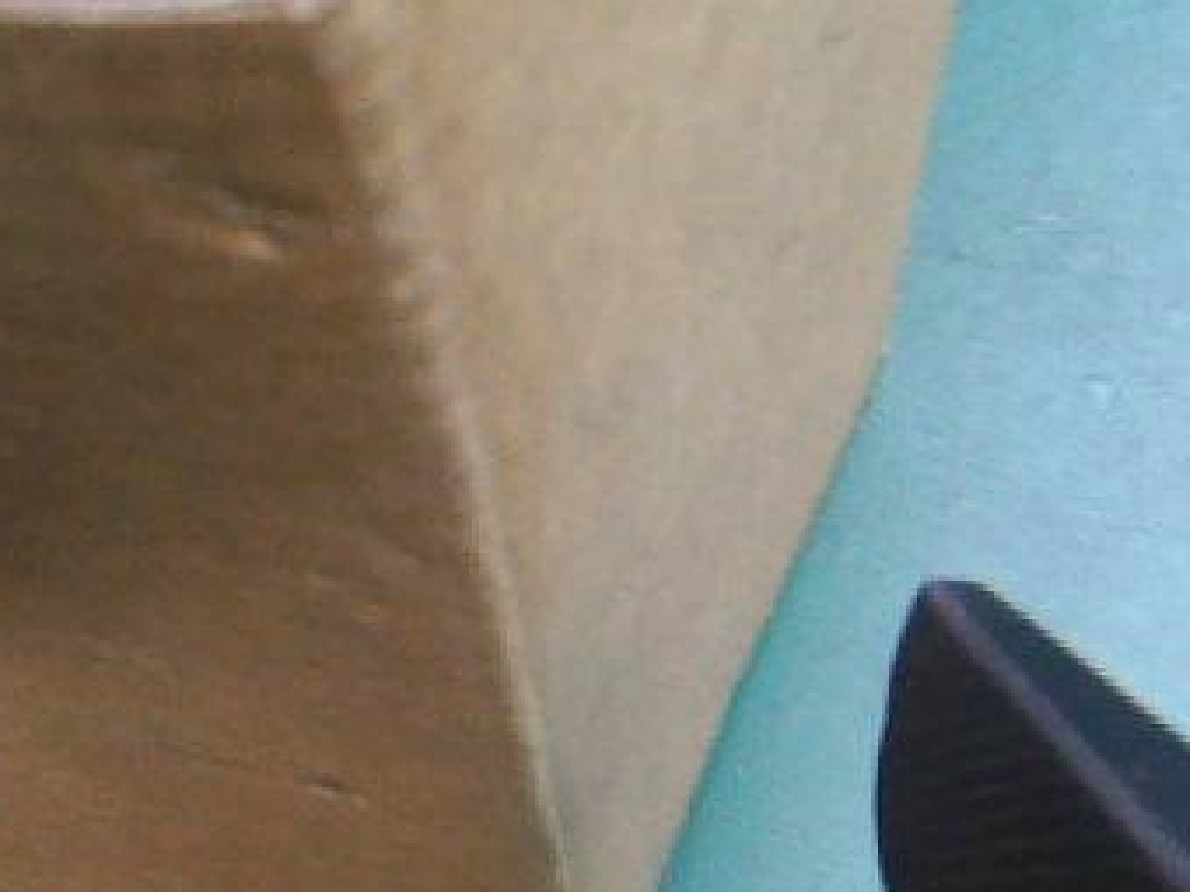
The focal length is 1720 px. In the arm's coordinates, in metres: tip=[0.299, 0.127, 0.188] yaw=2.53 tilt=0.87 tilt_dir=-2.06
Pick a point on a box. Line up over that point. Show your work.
Box: at (127, 323)
Where the gripper would land: (420, 694)
Gap right in the image ~ -0.009 m
Gap up in the image ~ 0.008 m
Image right, in the arm's axes = (cos(yaw), sin(yaw)) = (cos(2.53), sin(2.53)) = (-0.819, 0.574)
Image up, in the arm's axes = (-sin(yaw), cos(yaw)) = (-0.574, -0.819)
Move = gap right * image right + gap up * image up = -0.009 * (-0.819, 0.574) + 0.008 * (-0.574, -0.819) = (0.003, -0.012) m
Goal = tip + move = (0.299, 0.127) + (0.003, -0.012) = (0.302, 0.115) m
Length of the move = sqrt(0.003**2 + (-0.012)**2) = 0.012 m
Lined up to begin with (within 0.02 m)? 0.012 < 0.02, so yes
